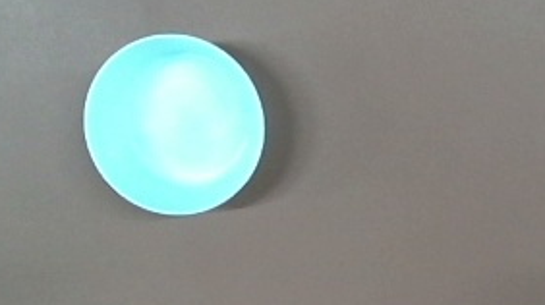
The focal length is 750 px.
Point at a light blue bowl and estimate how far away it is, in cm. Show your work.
Pixel: (171, 109)
Opposite edges: (84, 125), (263, 125)
Size in the image = 263 - 84 = 179 px
Real size ≈ 12.3 cm
Distance = focal length * real size / size in the image = 750 * 12.3 / 179 = 51.5 cm
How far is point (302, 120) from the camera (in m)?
0.532
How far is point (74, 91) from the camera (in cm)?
53.3
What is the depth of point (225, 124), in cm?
52.9
